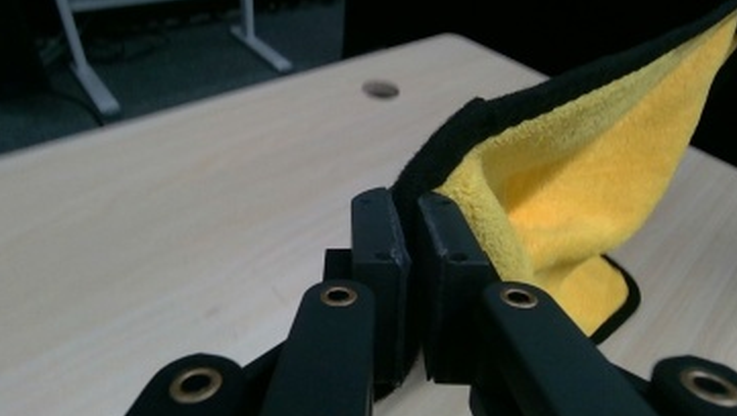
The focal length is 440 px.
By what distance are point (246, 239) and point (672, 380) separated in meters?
0.336

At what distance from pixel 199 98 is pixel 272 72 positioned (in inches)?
14.90

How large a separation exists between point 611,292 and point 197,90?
1.800 meters

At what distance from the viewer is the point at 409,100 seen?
1.845 ft

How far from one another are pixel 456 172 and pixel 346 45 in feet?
5.605

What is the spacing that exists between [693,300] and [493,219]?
317mm

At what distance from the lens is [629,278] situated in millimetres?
377

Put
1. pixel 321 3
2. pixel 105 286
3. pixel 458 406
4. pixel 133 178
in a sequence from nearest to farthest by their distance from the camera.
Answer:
pixel 458 406, pixel 105 286, pixel 133 178, pixel 321 3

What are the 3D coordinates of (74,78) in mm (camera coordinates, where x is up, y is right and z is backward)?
(541, -1226, -1801)

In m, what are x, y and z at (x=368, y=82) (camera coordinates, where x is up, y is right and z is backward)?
(0.167, 0.000, -0.586)

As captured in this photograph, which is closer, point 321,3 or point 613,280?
point 613,280

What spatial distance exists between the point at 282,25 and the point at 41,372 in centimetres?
242.2

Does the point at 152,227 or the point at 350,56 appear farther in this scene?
the point at 350,56

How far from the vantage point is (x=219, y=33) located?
2233 millimetres

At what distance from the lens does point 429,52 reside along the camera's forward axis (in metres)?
0.683

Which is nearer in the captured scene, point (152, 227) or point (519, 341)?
point (519, 341)

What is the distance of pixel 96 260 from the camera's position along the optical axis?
329 mm

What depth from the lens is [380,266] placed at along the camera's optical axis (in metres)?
0.078

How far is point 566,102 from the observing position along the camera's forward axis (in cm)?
16.9

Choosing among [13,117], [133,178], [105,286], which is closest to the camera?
[105,286]

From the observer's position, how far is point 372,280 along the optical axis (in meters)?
0.079

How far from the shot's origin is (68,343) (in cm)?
28.1

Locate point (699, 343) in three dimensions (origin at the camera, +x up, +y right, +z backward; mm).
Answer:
(-104, 254, -344)
